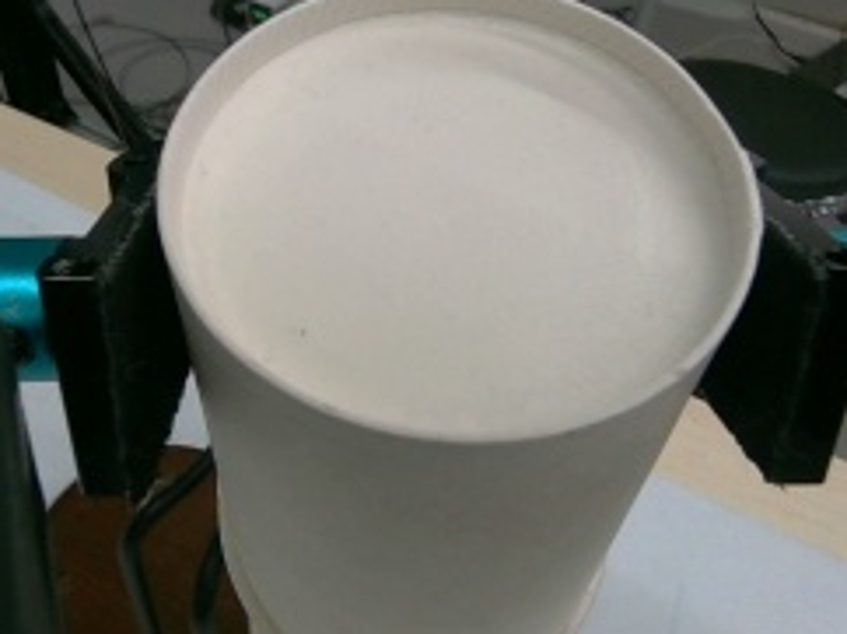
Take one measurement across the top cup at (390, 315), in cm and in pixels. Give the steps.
Real size: about 5.3 cm
Edges: (183, 315), (733, 315)
Size in the image = 733 - 183 = 550 px
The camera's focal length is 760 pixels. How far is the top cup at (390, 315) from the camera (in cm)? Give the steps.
Depth = focal length * real size / size in the image = 760 * 5.3 / 550 = 7.3 cm
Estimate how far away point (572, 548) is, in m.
0.09
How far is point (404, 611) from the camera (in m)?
0.09
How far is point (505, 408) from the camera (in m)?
0.07
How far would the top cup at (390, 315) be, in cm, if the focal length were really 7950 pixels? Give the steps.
Depth = focal length * real size / size in the image = 7950 * 5.3 / 550 = 76.6 cm
